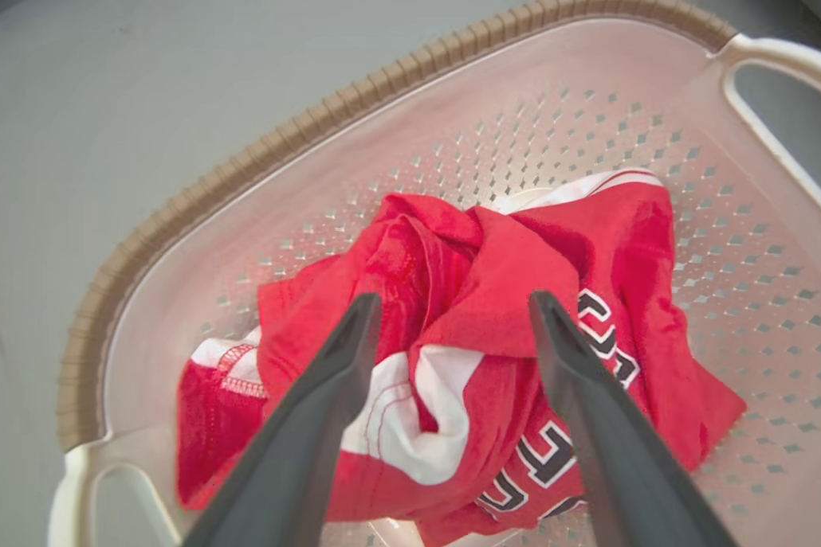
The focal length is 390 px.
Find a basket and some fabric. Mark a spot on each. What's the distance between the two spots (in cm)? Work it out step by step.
Basket: pixel (572, 90), depth ~ 19.8 cm
Fabric: pixel (455, 462), depth ~ 13.4 cm
Offset across the image ~ 17.1 cm
Depth offset = 19.8 - 13.4 = 6.4 cm
Straight-line distance = sqrt(offset across the image**2 + depth offset**2) = sqrt(17.1**2 + 6.4**2) = 18.3 cm
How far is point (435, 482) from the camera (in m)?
0.134
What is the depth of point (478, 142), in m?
0.213
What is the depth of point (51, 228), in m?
0.304
